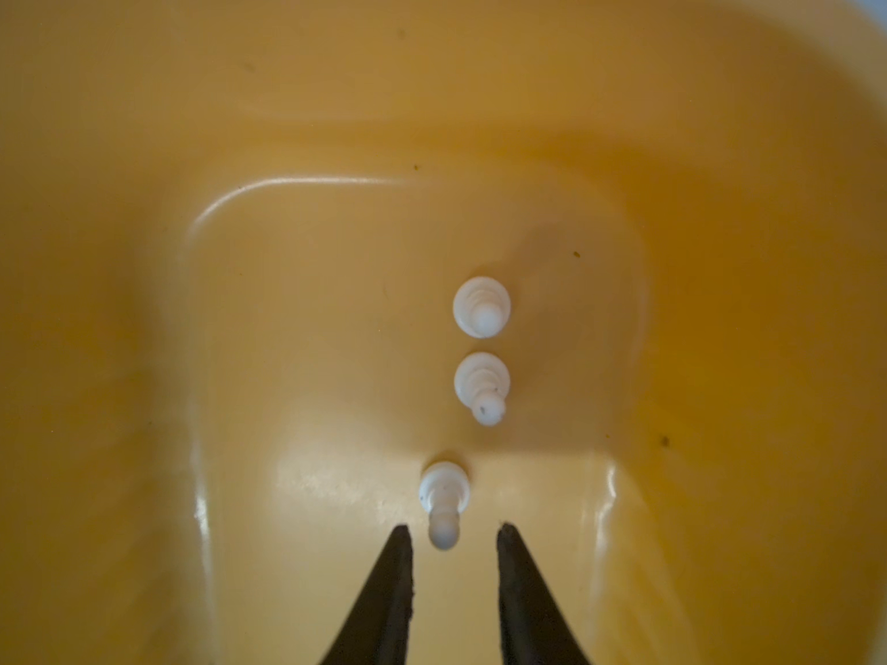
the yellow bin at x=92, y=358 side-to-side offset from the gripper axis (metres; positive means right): -0.086
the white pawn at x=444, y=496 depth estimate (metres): 0.115
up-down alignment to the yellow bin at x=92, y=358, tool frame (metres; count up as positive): 0.039
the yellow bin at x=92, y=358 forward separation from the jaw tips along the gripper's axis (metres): 0.020
